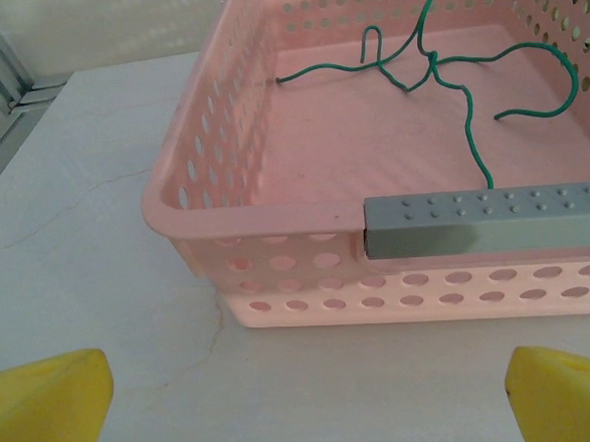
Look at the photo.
### Depth-wise, which is further back, the matte white table @ (89, 243) or the pink basket @ (260, 216)?
matte white table

### Tell me how far into the scene pixel (589, 187) sits, measured from the camera. Report lengths in millimetres. Leave out the unit.
94

### i need the depth for pixel (487, 18)
Report lengths in millimetres. Leave out the unit.
317

### Need to know the nearer one: pixel (562, 223) or pixel (252, 3).
pixel (562, 223)

### How far does the camera sit from pixel (9, 107) in millimetres? Leave out the unit.
419

### Hey, which is nearer the camera, pixel (353, 348) or pixel (176, 146)?
pixel (176, 146)

### What distance separates the matte white table @ (89, 243) from the pink basket @ (260, 216) in millimetres? Leave out the unit.
164

### Pixel (562, 223) is how far from pixel (589, 187) in millimetres? Leave out the unit.
11

